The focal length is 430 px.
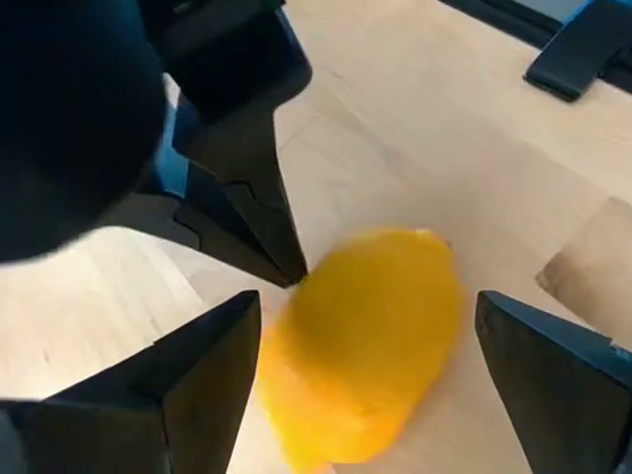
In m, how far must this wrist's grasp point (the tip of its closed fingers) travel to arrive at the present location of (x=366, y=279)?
0.019

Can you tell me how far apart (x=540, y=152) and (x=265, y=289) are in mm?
123

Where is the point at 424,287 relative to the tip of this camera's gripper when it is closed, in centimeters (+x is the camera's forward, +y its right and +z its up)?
(1.9, 1.8, 0.5)

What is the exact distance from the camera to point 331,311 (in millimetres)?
125

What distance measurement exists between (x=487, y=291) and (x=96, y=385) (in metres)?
0.115

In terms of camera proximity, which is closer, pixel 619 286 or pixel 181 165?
pixel 181 165

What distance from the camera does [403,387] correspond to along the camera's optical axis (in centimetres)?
11.7

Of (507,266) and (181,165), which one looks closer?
(181,165)

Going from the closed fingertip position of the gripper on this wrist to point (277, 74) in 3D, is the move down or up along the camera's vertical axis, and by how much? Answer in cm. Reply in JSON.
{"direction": "up", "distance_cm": 5.0}

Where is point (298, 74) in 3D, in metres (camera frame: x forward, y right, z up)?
(0.080, -0.003, 0.030)

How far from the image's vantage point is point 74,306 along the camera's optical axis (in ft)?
0.631

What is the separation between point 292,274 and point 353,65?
12.6 centimetres

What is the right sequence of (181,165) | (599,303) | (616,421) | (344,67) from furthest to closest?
(344,67)
(599,303)
(181,165)
(616,421)

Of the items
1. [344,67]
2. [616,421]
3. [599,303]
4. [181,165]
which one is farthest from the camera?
[344,67]

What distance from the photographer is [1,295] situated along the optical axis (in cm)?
20.6

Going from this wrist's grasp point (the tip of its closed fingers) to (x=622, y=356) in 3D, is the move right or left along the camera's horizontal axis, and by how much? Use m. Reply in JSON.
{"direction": "right", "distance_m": 0.036}

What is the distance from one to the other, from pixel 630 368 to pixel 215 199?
0.322 feet

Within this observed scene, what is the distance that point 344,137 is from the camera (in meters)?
0.194

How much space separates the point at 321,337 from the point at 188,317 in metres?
0.075

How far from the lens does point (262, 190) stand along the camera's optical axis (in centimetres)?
10.7

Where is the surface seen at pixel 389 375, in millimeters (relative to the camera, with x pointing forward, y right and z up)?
(117, 20, -38)

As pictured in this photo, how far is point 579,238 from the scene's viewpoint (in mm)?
148

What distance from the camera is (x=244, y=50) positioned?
8.3cm

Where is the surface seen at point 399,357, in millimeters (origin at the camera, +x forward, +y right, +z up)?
(119, 24, -34)

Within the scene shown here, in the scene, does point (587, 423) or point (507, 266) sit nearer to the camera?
point (587, 423)

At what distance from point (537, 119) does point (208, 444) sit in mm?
171

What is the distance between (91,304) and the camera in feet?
0.624
